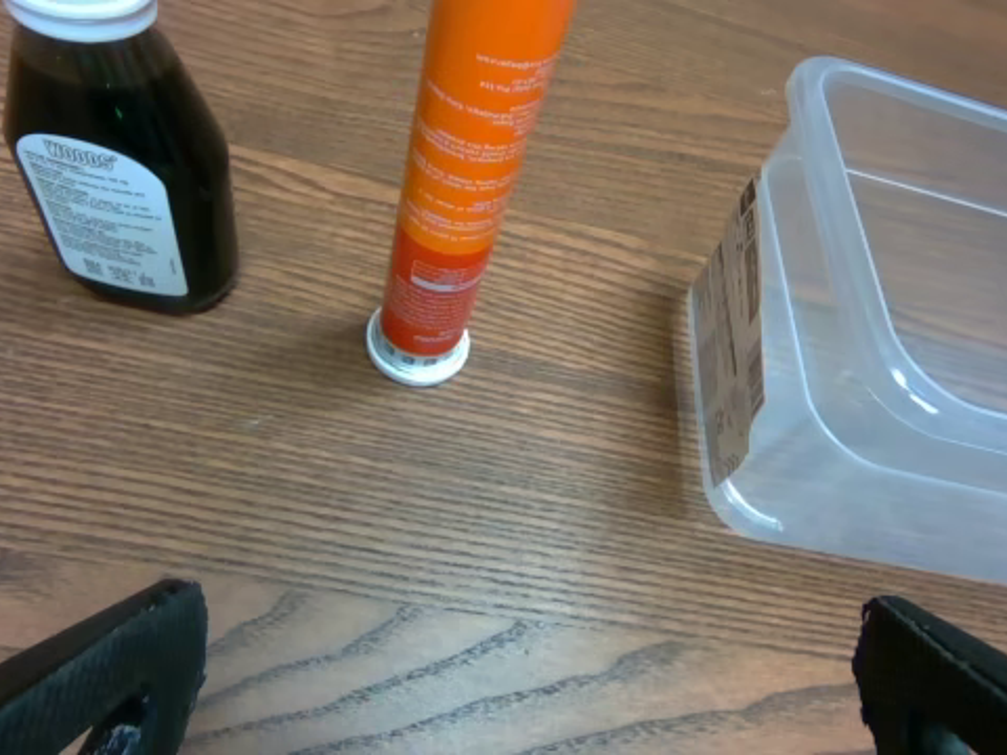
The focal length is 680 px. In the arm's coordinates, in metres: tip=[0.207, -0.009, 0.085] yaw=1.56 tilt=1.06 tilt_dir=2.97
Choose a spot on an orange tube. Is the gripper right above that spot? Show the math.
Orange tube: at (496, 38)
Going straight down, the gripper lands at: (418, 711)
Offset right in the picture: about -0.013 m, ignoring height (the point only appears right of the landing spot because of the viewpoint)
Offset up in the picture: about 0.100 m
Picture right, in the arm's axes = (cos(yaw), sin(yaw)) = (cos(1.56), sin(1.56)) = (0.011, 1.000)
Picture up, in the arm's axes = (-sin(yaw), cos(yaw)) = (-1.000, 0.011)
Move = offset right * picture right + offset up * picture up = -0.013 * (0.011, 1.000) + 0.100 * (-1.000, 0.011) = (-0.100, -0.012) m
New position = tip + move = (0.207, -0.009) + (-0.100, -0.012) = (0.107, -0.021) m
Distance to move = sqrt((-0.100)^2 + (-0.012)^2) = 0.101 m
Lined up (within 0.02 m)? 0.101 >= 0.02, so no
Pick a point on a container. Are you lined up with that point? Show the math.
Container: at (976, 422)
Going straight down, the gripper lands at: (418, 711)
Offset right in the picture: about 0.099 m
Offset up in the picture: about 0.048 m
Picture right, in the arm's axes = (cos(yaw), sin(yaw)) = (cos(1.56), sin(1.56)) = (0.011, 1.000)
Picture up, in the arm's axes = (-sin(yaw), cos(yaw)) = (-1.000, 0.011)
Move = offset right * picture right + offset up * picture up = 0.099 * (0.011, 1.000) + 0.048 * (-1.000, 0.011) = (-0.047, 0.100) m
New position = tip + move = (0.207, -0.009) + (-0.047, 0.100) = (0.160, 0.091) m
Distance to move = sqrt((-0.047)^2 + 0.100^2) = 0.110 m
Lined up (within 0.02 m)? 0.110 >= 0.02, so no
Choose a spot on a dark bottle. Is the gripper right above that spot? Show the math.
Dark bottle: at (114, 137)
Going straight down, the gripper lands at: (418, 711)
Offset right in the picture: about -0.092 m
Offset up in the picture: about 0.108 m
Picture right, in the arm's axes = (cos(yaw), sin(yaw)) = (cos(1.56), sin(1.56)) = (0.011, 1.000)
Picture up, in the arm's axes = (-sin(yaw), cos(yaw)) = (-1.000, 0.011)
Move = offset right * picture right + offset up * picture up = -0.092 * (0.011, 1.000) + 0.108 * (-1.000, 0.011) = (-0.109, -0.091) m
New position = tip + move = (0.207, -0.009) + (-0.109, -0.091) = (0.098, -0.100) m
Distance to move = sqrt((-0.109)^2 + (-0.091)^2) = 0.142 m
Lined up (within 0.02 m)? 0.142 >= 0.02, so no
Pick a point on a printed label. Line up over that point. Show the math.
Printed label: at (729, 279)
Going straight down, the gripper lands at: (418, 711)
Offset right in the picture: about 0.085 m
Offset up in the picture: about 0.130 m
Picture right, in the arm's axes = (cos(yaw), sin(yaw)) = (cos(1.56), sin(1.56)) = (0.011, 1.000)
Picture up, in the arm's axes = (-sin(yaw), cos(yaw)) = (-1.000, 0.011)
Move = offset right * picture right + offset up * picture up = 0.085 * (0.011, 1.000) + 0.130 * (-1.000, 0.011) = (-0.129, 0.086) m
New position = tip + move = (0.207, -0.009) + (-0.129, 0.086) = (0.078, 0.077) m
Distance to move = sqrt((-0.129)^2 + 0.086^2) = 0.155 m
Lined up before the move (within 0.02 m)? 0.155 >= 0.02, so no
